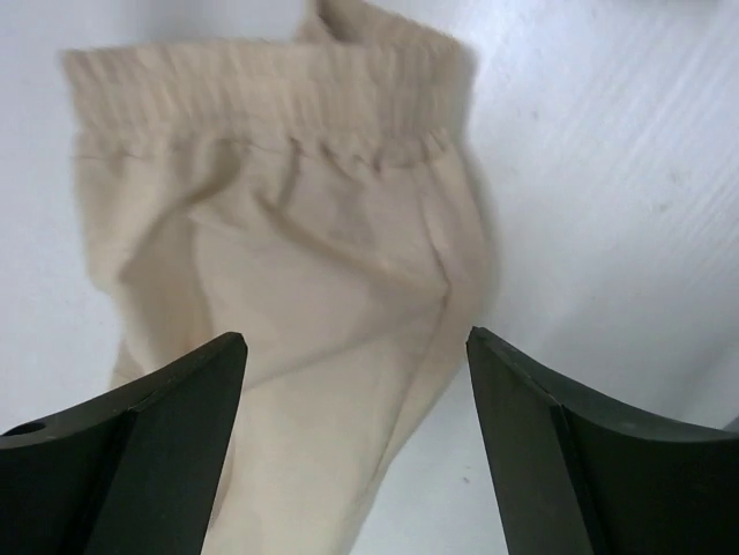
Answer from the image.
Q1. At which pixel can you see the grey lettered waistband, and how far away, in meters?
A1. grey lettered waistband not found

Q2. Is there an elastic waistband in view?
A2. yes

